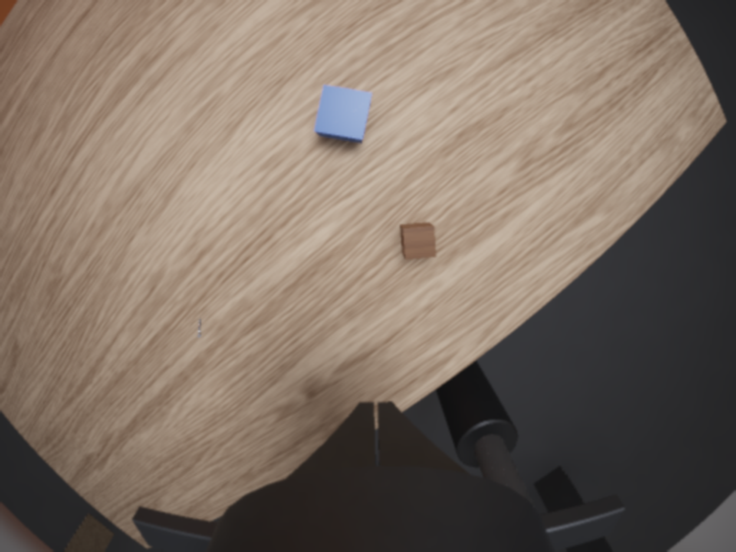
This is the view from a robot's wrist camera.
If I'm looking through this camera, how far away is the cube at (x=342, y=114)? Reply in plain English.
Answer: Estimated at 31.9 centimeters.
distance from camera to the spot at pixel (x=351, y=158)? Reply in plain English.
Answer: That's 37.4 centimeters.
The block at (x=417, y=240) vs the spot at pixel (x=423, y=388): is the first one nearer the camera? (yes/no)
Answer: Yes.
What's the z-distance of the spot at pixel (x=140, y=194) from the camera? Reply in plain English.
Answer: It's 37.6 centimeters away.
